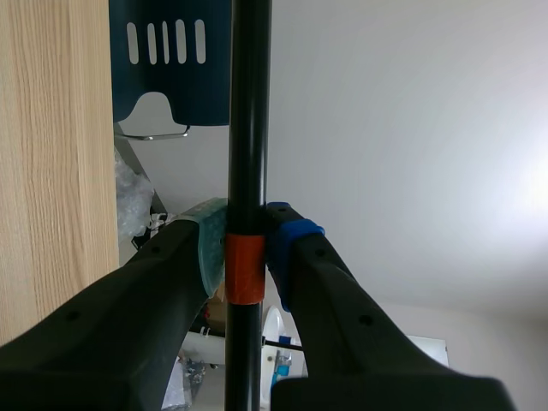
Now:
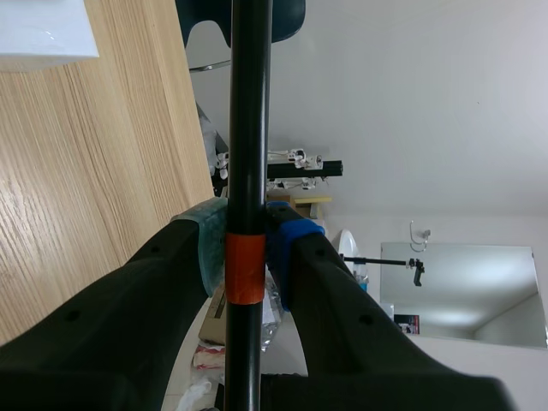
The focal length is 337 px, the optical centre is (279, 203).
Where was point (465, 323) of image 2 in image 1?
out of view
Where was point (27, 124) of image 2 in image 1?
out of view
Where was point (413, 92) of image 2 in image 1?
[347, 186]
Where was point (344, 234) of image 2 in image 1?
[272, 310]
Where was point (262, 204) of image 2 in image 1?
on the gripper
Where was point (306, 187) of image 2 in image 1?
hidden
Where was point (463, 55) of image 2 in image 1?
[391, 161]
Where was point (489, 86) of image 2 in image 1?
[412, 191]
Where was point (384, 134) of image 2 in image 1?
[319, 219]
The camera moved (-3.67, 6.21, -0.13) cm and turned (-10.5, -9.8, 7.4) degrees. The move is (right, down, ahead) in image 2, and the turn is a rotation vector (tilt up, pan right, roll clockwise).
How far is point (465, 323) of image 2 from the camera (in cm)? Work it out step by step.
Same point in image 1: out of view, so can't triangulate
Depth ≈ 216.3 cm
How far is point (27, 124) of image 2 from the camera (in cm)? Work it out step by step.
Same point in image 1: out of view, so can't triangulate
Depth ≈ 29.1 cm
